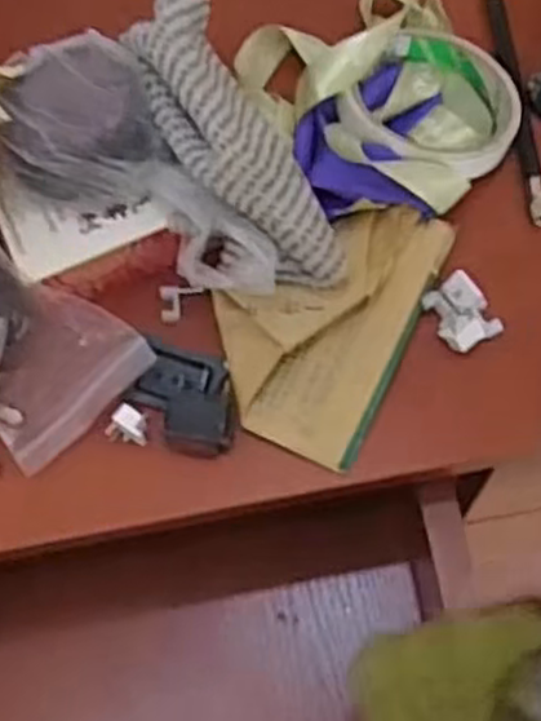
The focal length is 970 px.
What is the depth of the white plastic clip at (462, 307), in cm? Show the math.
Opposite edges: (451, 273), (493, 338)
Physical size ≈ 3.6 cm
Size in pixels = √((493 − 451)² + (338 − 273)²) = 77 px
Distance from the camera = focal length × physical size ÷ size in pixels = 970 × 3.6 ÷ 77 = 45.4 cm
